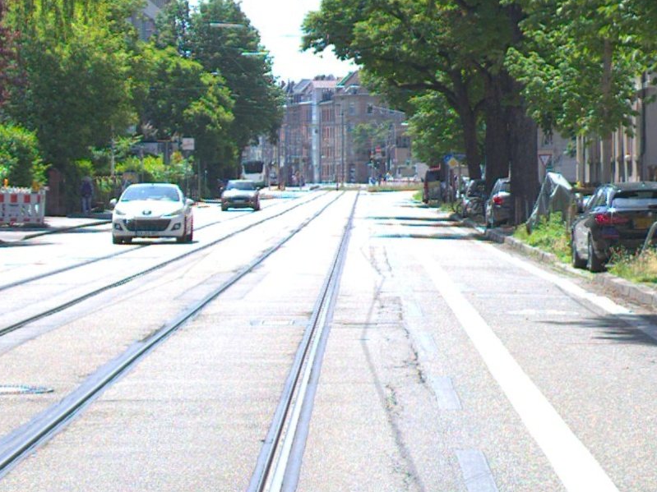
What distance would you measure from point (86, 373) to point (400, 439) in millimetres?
5720

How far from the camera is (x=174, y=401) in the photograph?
19.2 m

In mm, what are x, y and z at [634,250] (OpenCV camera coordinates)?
(4444, 72, 40840)

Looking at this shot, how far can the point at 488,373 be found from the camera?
2240 centimetres

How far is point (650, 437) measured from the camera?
56.2ft

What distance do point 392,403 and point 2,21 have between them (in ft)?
168

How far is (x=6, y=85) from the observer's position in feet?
228

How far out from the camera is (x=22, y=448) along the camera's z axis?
52.8ft

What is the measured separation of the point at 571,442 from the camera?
54.5 ft

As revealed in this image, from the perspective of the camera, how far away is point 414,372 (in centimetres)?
2227

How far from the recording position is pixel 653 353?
2522 centimetres

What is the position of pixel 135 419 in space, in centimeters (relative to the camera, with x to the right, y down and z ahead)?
(-123, 110, 1797)

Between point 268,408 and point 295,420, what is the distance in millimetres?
581

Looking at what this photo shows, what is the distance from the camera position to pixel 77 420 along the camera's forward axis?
18.0m

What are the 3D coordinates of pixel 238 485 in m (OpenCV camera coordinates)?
(-0.45, 1.18, 14.05)
